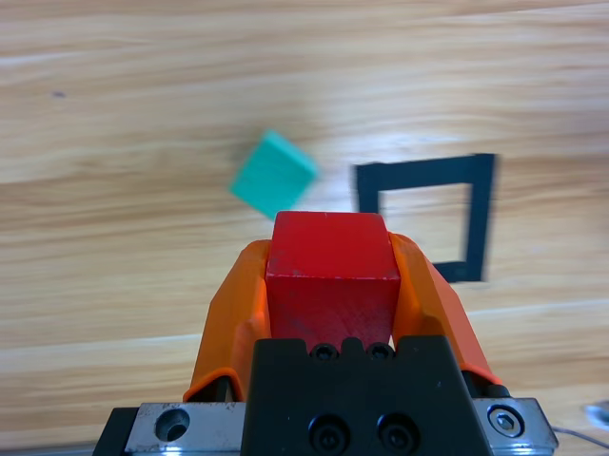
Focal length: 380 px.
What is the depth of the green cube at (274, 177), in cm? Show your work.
Actual size ≈ 3.8 cm
Edge pixels: (247, 158), (301, 196)
Size in pixels = √((301 - 247)² + (196 - 158)²) = 66 px
Distance from the camera = focal length × actual size / size in pixels = 380 × 3.8 / 66 = 21.9 cm
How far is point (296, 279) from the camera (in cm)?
11.3
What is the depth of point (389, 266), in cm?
11.7
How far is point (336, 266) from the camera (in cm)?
11.6
